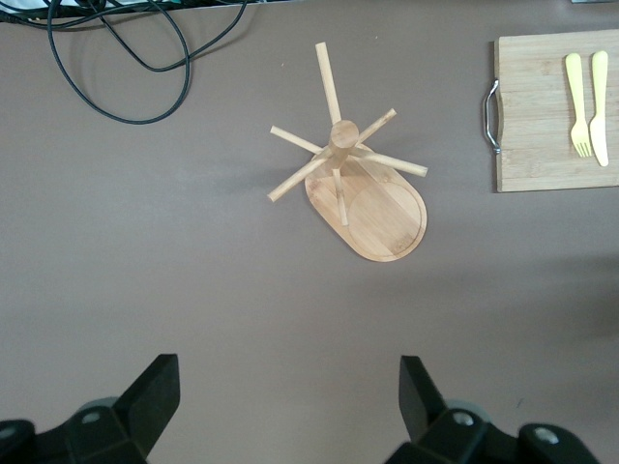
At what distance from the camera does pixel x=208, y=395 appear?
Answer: 63.5 centimetres.
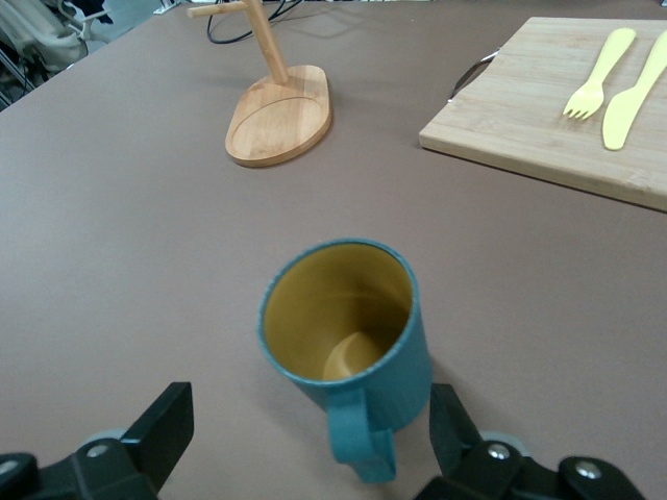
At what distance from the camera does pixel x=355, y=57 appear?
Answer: 57.8 centimetres.
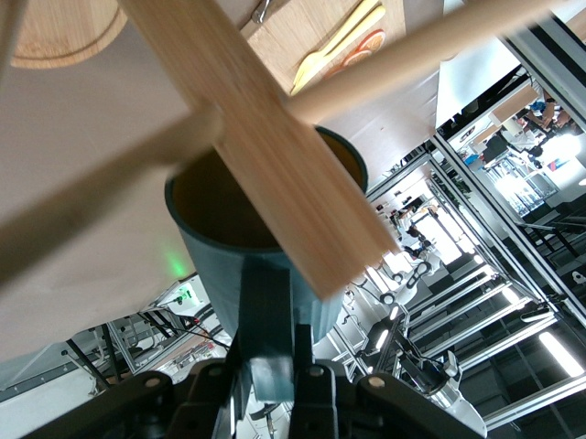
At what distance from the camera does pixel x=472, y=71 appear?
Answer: 110.9 centimetres.
